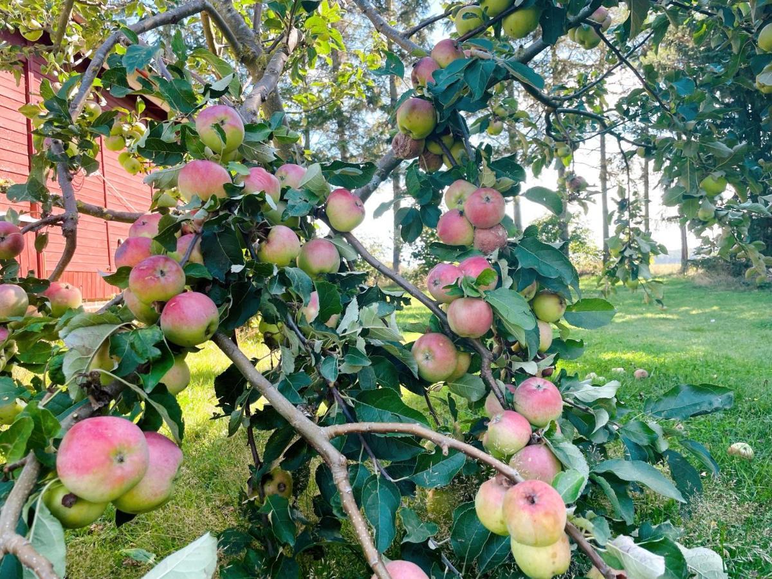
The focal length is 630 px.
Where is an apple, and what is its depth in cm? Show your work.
Pixel: (101, 458)
Edge pixels: (59, 478), (144, 437)
Size in pixels = √((144 − 59)² + (478 − 437)²) = 94 px
Real size ≈ 7.2 cm
Depth = focal length × real size ÷ size in pixels = 630 × 7.2 ÷ 94 = 48.3 cm
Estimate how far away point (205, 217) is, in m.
0.684
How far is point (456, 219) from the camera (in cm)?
92.5
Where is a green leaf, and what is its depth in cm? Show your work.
Pixel: (640, 475)
Edge pixels: (599, 462), (682, 495)
Size in pixels = √((682 − 599)² + (495 − 462)²) = 89 px
Real size ≈ 9.7 cm
Depth = focal length × real size ÷ size in pixels = 630 × 9.7 ÷ 89 = 68.7 cm
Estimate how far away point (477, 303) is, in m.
0.772
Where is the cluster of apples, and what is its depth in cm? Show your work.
Pixel: (110, 470)
Edge pixels: (44, 491), (180, 450)
Size in pixels = √((180 − 44)² + (491 − 450)²) = 142 px
Real size ≈ 11.1 cm
Depth = focal length × real size ÷ size in pixels = 630 × 11.1 ÷ 142 = 49.2 cm
